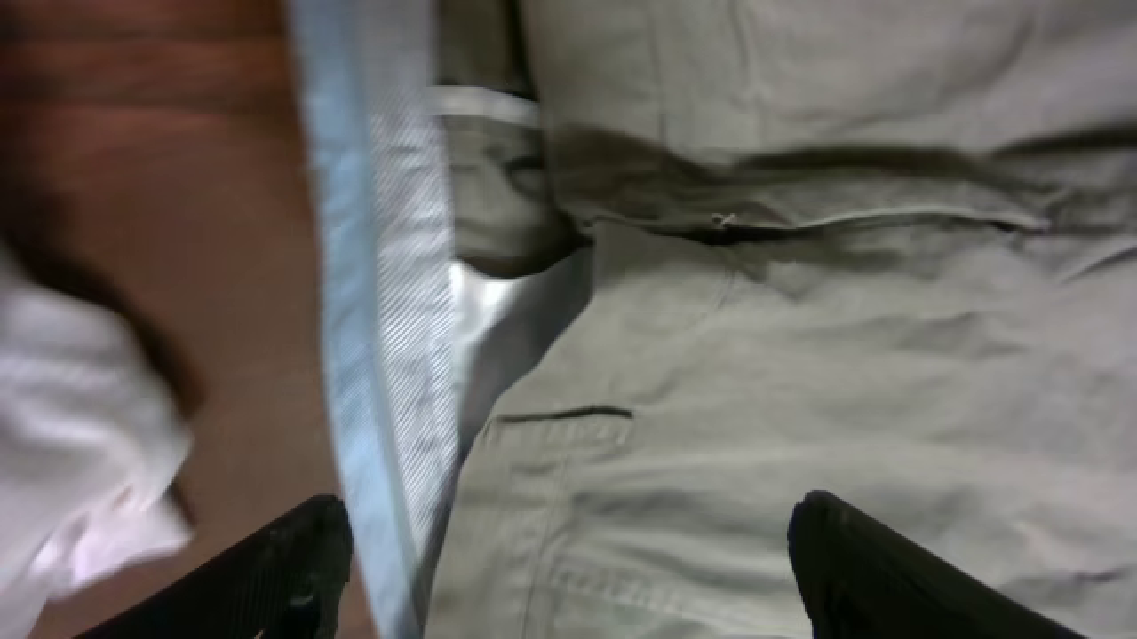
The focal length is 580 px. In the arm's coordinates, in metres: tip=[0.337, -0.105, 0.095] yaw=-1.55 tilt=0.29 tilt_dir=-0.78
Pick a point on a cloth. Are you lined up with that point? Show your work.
Cloth: at (93, 433)
Spot straight below the gripper: (506, 342)
Error right in the image ≈ -0.110 m
Error up in the image ≈ -0.012 m
Image right, in the arm's axes = (cos(yaw), sin(yaw)) = (cos(-1.55), sin(-1.55)) = (0.021, -1.000)
Image up, in the arm's axes = (-sin(yaw), cos(yaw)) = (1.000, 0.021)
Move = error right × image right + error up × image up = -0.110 × (0.021, -1.000) + (-0.012) × (1.000, 0.021) = (-0.014, 0.110) m
Goal = tip + move = (0.337, -0.105) + (-0.014, 0.110) = (0.323, 0.005) m
Length of the move = √((-0.014)² + 0.110²) = 0.111 m
Lined up (within 0.02 m)? 0.111 ≥ 0.02, so no
